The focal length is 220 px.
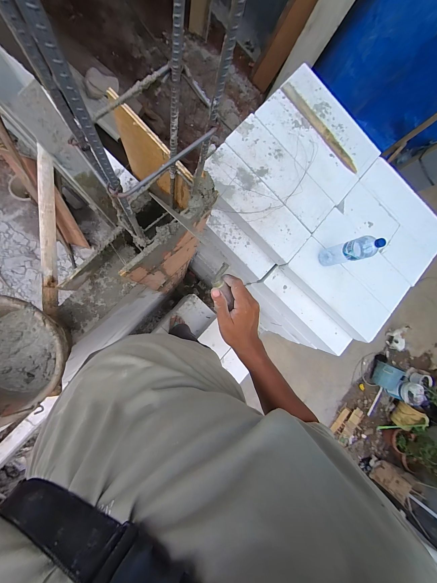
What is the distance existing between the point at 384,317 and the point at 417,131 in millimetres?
1979

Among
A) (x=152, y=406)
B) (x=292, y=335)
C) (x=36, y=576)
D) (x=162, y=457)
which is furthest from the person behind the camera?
(x=292, y=335)

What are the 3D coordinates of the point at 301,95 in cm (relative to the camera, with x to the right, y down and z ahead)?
(38.9, -92.2, 103.6)

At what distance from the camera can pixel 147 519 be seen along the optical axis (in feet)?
0.55

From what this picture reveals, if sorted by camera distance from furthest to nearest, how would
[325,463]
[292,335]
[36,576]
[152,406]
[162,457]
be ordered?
[292,335] > [152,406] > [325,463] > [162,457] > [36,576]

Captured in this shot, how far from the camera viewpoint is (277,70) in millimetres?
2043

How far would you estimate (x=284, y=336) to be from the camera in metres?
1.75

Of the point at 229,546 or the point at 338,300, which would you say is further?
the point at 338,300

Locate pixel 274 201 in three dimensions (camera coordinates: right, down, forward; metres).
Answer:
(0.259, -0.421, 1.028)

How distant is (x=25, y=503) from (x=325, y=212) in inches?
49.20

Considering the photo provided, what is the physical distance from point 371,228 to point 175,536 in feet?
4.24

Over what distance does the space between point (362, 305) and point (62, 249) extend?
2343 millimetres

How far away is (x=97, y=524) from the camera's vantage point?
0.17m

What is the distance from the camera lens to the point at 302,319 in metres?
1.19

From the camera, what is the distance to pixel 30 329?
19.27 inches

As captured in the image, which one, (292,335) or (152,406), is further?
(292,335)

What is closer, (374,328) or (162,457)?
(162,457)

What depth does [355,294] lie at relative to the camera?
1.07m

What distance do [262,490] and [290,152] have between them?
1216mm

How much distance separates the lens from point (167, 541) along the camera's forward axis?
0.514 ft

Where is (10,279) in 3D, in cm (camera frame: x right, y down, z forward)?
(-190.6, -10.9, 202.2)

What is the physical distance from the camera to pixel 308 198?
1035 millimetres

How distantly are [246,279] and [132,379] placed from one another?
1.06 m
